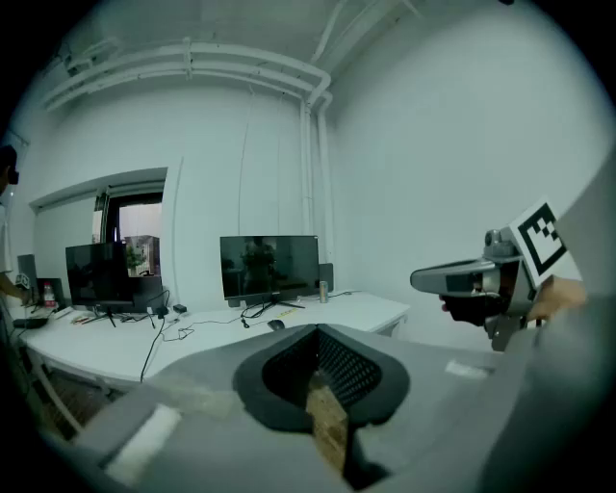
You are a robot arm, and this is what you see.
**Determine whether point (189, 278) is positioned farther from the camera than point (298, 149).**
no

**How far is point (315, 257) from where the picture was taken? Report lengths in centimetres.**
97.6 cm

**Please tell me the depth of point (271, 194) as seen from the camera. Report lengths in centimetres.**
109.4 cm

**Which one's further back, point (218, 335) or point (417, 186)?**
point (417, 186)

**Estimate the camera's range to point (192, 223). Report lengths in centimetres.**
83.0 cm

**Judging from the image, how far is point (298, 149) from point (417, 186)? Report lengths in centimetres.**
105.1 cm

